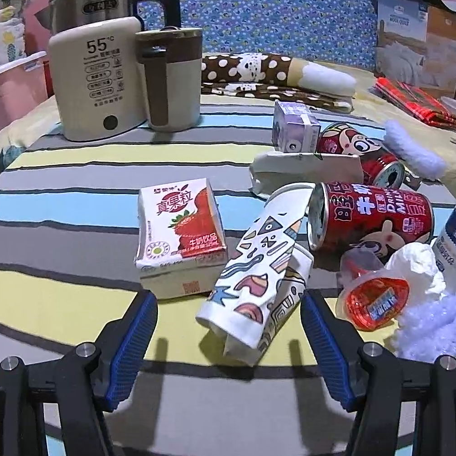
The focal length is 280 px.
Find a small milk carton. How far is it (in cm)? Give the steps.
Location: (182, 258)
Edges: (138, 245), (223, 231)
Apparent size = √((223 - 138)² + (245 - 231)²) = 86 px
Real size ≈ 4.8 cm
Depth = focal length · real size / apparent size = 280 · 4.8 / 86 = 15.6 cm
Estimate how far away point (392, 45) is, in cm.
100.2
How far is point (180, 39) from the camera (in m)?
0.267
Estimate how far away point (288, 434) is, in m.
0.102
